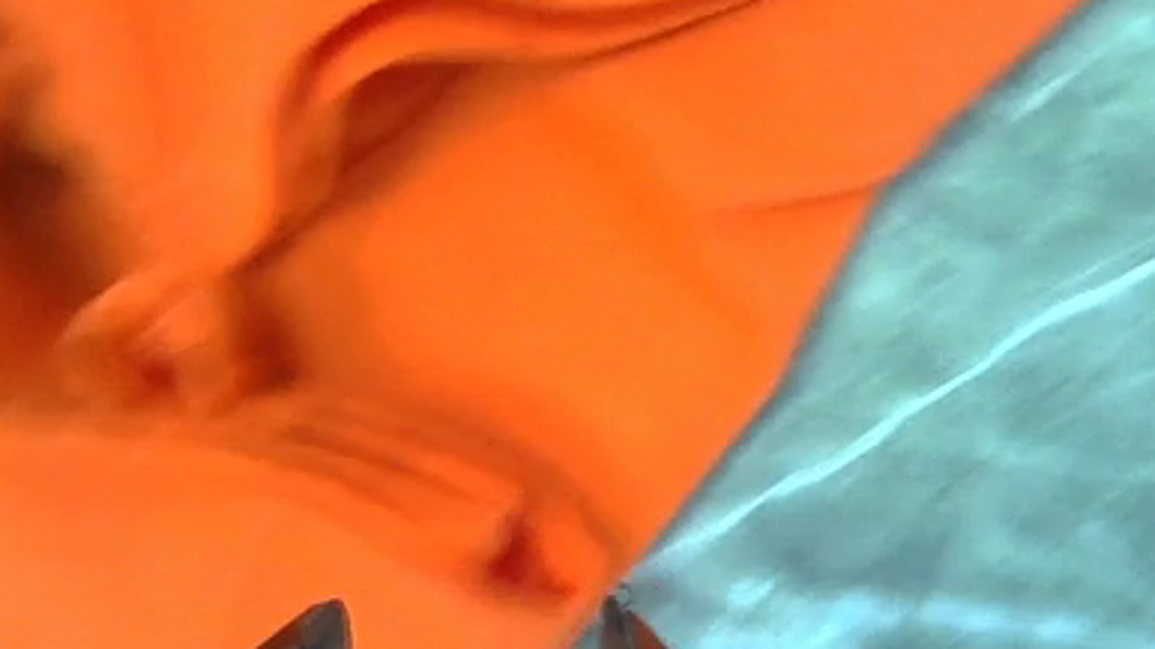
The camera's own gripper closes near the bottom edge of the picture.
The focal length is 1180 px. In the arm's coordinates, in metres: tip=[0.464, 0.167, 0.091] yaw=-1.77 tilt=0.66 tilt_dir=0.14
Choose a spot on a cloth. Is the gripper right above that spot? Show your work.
Cloth: at (124, 222)
Where the gripper would land: (568, 510)
Gap right in the picture ≈ -0.073 m
Gap up in the picture ≈ 0.049 m
Picture right, in the arm's axes = (cos(yaw), sin(yaw)) = (cos(-1.77), sin(-1.77)) = (-0.198, -0.980)
Picture up, in the arm's axes = (-sin(yaw), cos(yaw)) = (0.980, -0.198)
Move = gap right · picture right + gap up · picture up = -0.073 · (-0.198, -0.980) + 0.049 · (0.980, -0.198) = (0.062, 0.062) m
New position = tip + move = (0.464, 0.167) + (0.062, 0.062) = (0.526, 0.229) m
Length of the move = √(0.062² + 0.062²) = 0.088 m
Lined up (within 0.02 m)? 0.088 ≥ 0.02, so no
